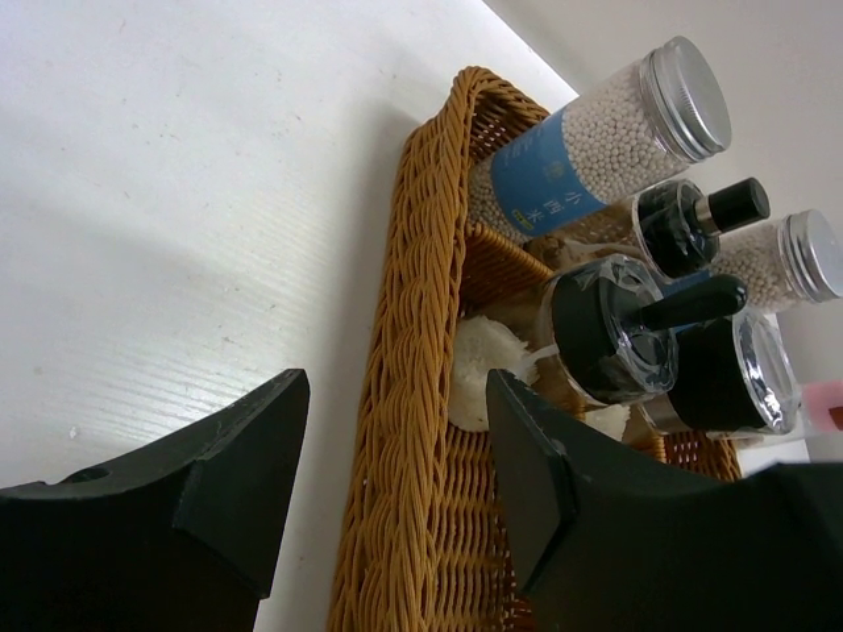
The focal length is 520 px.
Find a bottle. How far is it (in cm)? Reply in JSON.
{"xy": [653, 119], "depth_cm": 22.9}
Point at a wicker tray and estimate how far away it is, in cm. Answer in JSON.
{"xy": [423, 562], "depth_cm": 18.0}
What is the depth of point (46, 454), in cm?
17.1
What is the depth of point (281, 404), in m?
0.122
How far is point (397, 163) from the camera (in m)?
0.326
